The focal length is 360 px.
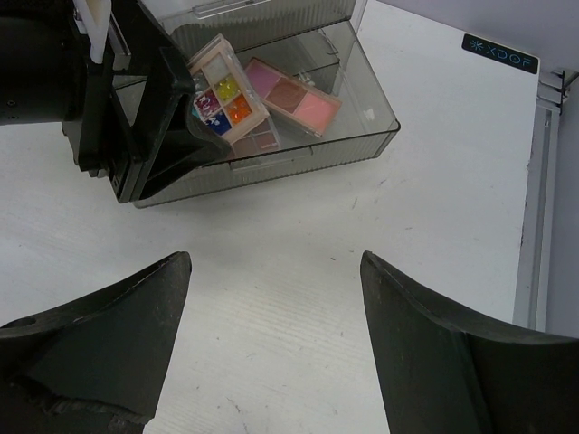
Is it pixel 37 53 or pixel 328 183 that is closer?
pixel 37 53

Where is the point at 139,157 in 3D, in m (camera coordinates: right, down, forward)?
(-0.074, -0.032, 0.175)

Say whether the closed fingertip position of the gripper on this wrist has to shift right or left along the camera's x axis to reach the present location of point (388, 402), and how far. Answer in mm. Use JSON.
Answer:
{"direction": "right", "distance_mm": 37}

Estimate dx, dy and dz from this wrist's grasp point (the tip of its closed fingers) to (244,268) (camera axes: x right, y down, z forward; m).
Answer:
(-0.038, 0.028, 0.200)

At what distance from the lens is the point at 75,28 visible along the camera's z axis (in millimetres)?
144

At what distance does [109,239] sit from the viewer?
34.8 cm

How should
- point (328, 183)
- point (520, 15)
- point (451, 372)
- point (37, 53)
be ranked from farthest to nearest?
point (520, 15)
point (328, 183)
point (37, 53)
point (451, 372)

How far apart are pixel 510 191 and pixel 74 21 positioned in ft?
1.45

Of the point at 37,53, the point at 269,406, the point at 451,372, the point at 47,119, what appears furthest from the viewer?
the point at 269,406

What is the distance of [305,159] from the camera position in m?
0.31

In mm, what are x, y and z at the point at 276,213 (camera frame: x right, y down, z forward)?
(-14, -9, 374)

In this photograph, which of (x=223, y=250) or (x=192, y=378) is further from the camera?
(x=223, y=250)

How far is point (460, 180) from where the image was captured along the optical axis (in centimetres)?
41.0

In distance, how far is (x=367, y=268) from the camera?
0.14 meters

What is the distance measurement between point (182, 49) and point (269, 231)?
0.18 m

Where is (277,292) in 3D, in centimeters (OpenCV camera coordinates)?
(-1.2, 6.8, 34.4)

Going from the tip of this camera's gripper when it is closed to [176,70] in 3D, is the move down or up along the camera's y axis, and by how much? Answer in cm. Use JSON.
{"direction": "up", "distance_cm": 7.9}

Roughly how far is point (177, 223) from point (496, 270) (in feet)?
1.10

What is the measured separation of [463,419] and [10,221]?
1.372ft

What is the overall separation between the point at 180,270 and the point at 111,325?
5.2 cm

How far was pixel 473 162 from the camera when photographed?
42.1 centimetres

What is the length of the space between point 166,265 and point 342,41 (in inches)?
14.40

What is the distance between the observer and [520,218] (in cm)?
39.8

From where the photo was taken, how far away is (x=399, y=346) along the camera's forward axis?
9.9cm

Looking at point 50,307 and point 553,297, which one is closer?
point 50,307

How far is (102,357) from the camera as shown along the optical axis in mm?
81

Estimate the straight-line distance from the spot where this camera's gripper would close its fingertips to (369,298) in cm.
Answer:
4.1
